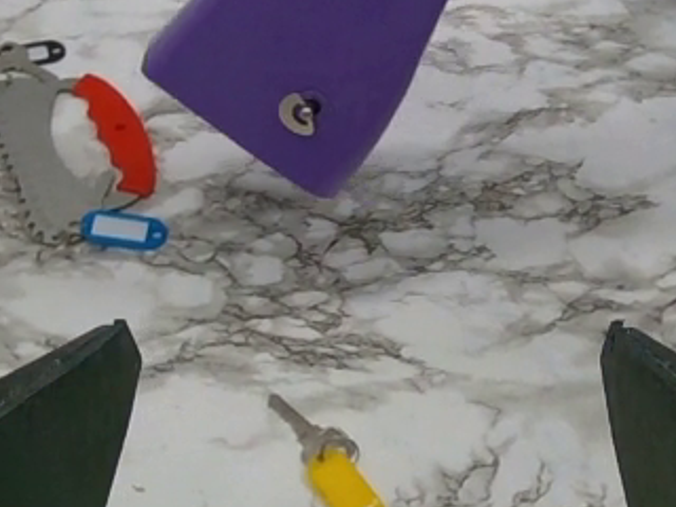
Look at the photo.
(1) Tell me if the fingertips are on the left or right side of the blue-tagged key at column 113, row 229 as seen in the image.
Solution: Right.
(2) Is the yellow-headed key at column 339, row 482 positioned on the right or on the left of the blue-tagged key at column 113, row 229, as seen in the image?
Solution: Right.
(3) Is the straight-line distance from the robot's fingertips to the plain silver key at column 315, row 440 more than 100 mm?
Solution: Yes.
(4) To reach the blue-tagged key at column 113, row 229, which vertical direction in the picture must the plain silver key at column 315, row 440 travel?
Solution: Up.
